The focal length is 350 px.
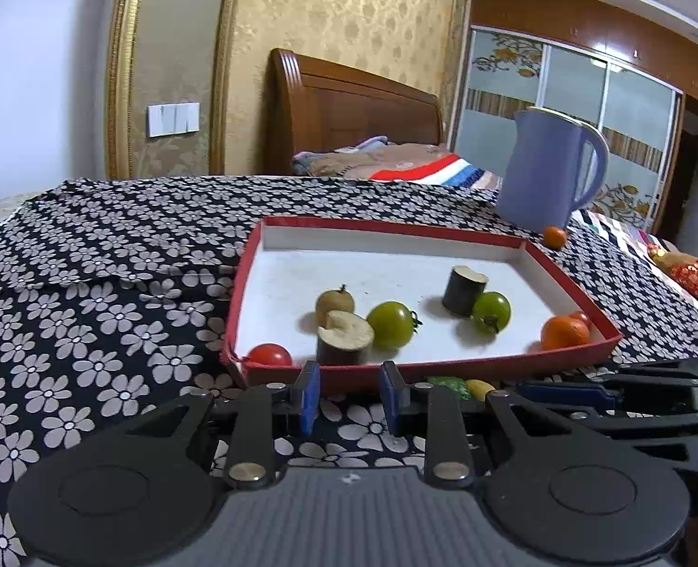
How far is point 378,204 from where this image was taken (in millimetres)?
555

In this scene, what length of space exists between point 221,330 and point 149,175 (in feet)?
2.790

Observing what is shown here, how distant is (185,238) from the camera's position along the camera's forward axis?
1.190 feet

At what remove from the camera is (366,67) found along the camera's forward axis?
1626mm

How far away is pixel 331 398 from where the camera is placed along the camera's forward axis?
8.07 inches

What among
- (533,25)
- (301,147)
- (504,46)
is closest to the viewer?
(301,147)

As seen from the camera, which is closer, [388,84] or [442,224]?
[442,224]

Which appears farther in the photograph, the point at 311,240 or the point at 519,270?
the point at 519,270

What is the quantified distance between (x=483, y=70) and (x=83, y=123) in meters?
3.689

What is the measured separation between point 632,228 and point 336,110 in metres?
2.047

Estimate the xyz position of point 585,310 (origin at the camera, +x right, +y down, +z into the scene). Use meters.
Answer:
(0.242, 0.027, 0.298)

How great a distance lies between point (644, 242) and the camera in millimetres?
1448

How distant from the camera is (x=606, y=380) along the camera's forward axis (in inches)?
5.91

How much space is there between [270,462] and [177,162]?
107.1cm

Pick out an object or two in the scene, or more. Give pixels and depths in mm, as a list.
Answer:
- red tomato [271, 354]: 197 mm
- red-rimmed white tray [474, 239]: 386 mm
- brown fruit [335, 301]: 255 mm
- blue jug [546, 172]: 545 mm
- small orange [554, 237]: 509 mm
- wooden headboard [353, 111]: 1504 mm

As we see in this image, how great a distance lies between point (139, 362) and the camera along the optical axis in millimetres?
199

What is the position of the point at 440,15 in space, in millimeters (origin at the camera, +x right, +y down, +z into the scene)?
(732, -2148, 2107)

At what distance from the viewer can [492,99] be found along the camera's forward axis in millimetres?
3094
